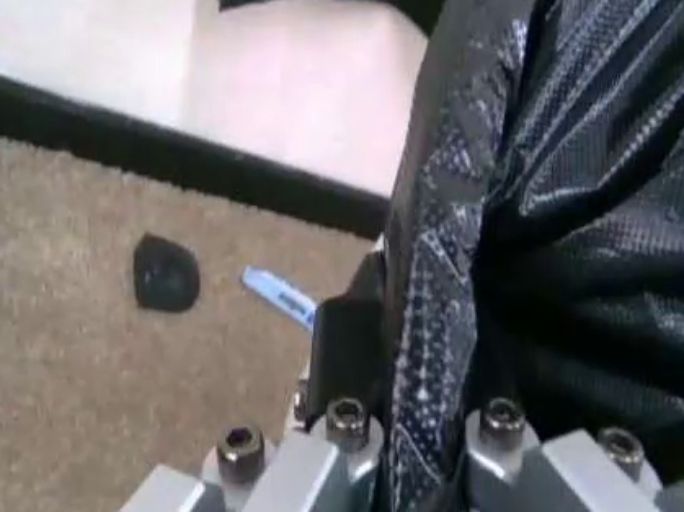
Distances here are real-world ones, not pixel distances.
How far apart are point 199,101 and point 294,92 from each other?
0.086 meters

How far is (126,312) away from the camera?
0.457 metres

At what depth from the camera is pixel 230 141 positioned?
0.520 metres

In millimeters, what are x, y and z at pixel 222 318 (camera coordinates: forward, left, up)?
(497, 112, -45)

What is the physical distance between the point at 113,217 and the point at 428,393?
459 millimetres

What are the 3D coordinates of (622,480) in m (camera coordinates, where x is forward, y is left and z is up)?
(0.073, -0.040, -0.024)

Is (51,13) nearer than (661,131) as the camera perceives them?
No

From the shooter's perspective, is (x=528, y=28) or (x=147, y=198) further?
(x=147, y=198)

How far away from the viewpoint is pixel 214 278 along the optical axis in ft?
1.682

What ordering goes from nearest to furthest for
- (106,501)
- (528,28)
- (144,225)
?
(528,28) → (106,501) → (144,225)

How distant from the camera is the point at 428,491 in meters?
0.090

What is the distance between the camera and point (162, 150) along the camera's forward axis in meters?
0.508

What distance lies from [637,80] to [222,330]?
41.7cm

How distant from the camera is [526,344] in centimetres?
13.8

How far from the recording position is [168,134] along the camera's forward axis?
19.69 inches

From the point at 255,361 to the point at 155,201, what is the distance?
0.153 metres

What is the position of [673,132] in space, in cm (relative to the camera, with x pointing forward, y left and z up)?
(12.6, -7.9, 2.2)

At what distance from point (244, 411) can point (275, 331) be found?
74 mm

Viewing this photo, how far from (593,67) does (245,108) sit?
410 millimetres

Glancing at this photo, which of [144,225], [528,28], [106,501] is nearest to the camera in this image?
[528,28]

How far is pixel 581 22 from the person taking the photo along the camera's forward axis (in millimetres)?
118

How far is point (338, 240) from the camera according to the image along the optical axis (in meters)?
0.604

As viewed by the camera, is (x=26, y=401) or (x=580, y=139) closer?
(x=580, y=139)
